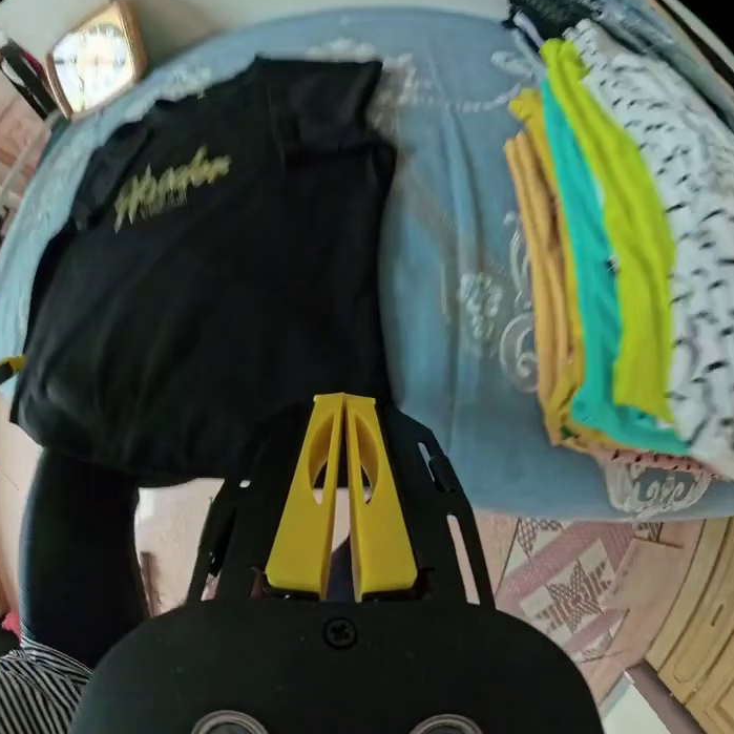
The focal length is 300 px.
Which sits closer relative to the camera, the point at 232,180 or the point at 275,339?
the point at 275,339

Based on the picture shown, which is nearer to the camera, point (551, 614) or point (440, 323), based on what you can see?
point (440, 323)

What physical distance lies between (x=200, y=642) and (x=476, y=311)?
0.266m

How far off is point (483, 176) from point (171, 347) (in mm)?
372

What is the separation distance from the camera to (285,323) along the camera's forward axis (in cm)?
25.1

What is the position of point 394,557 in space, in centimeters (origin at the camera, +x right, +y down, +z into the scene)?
(0.7, 4.4, 6.0)

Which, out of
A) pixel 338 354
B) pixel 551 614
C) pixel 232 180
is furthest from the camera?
pixel 551 614

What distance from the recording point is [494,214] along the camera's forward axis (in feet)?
0.873

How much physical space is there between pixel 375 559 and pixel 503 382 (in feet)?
0.678

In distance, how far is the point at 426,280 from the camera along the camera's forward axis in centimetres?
25.5

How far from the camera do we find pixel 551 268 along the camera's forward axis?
22.2cm

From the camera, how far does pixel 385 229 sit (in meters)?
0.271

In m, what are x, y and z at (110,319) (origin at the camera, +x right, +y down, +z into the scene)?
(-0.311, -0.070, 0.278)

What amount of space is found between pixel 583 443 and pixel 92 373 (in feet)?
1.703

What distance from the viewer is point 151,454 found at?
0.251 m

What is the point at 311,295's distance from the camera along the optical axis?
255 mm

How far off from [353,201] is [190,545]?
112.3cm

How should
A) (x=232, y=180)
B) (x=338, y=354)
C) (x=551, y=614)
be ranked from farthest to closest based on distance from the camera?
(x=551, y=614)
(x=232, y=180)
(x=338, y=354)

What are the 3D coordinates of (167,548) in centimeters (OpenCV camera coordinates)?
(-74.3, 65.8, 80.1)

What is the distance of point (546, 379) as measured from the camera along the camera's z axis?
0.216m

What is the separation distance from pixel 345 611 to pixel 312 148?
1.298ft

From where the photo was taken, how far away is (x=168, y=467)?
9.98 inches
